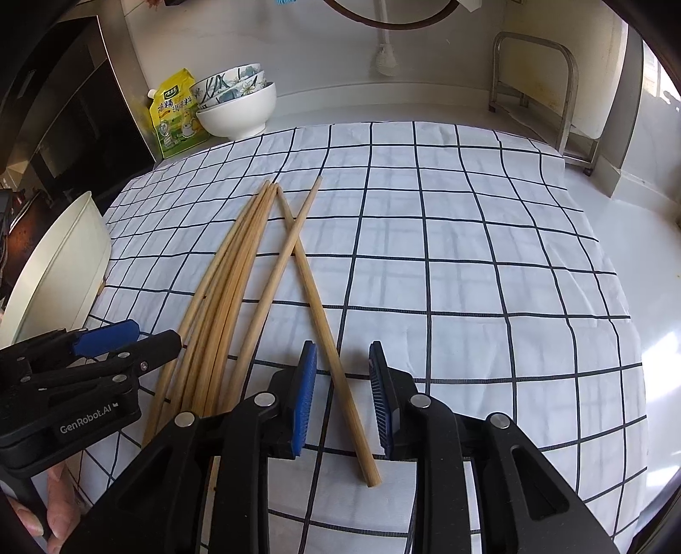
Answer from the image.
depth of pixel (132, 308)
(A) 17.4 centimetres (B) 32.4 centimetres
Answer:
A
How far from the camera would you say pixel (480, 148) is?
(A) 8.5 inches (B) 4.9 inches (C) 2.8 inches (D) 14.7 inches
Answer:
A
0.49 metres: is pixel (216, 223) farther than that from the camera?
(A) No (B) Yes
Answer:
A
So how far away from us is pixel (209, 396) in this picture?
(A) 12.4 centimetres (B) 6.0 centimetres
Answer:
A
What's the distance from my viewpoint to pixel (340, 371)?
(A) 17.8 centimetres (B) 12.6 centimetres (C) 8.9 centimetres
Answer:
B
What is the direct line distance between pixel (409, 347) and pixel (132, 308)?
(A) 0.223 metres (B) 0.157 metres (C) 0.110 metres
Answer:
A
